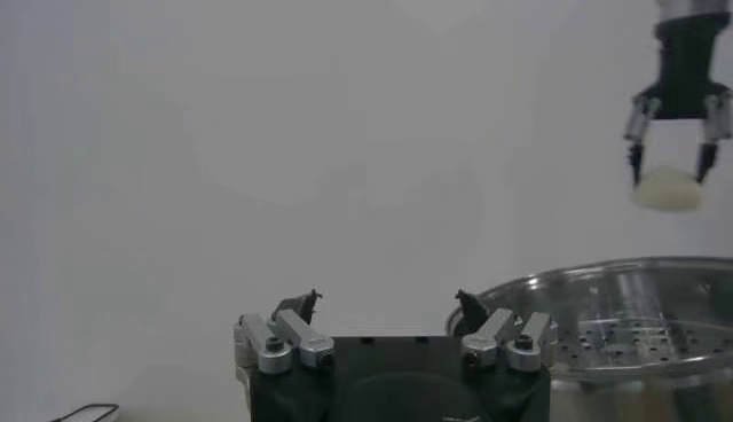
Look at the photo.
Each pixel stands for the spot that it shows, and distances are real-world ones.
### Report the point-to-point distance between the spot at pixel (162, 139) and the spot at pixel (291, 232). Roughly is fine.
23 cm

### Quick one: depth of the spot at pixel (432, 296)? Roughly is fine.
62 cm

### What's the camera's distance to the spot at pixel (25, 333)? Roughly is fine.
55 cm

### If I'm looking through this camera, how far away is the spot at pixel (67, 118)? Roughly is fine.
53 cm

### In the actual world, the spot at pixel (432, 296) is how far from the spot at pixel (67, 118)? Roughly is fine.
60 cm

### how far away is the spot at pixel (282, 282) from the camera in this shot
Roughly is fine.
59 cm

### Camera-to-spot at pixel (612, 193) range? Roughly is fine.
63 cm

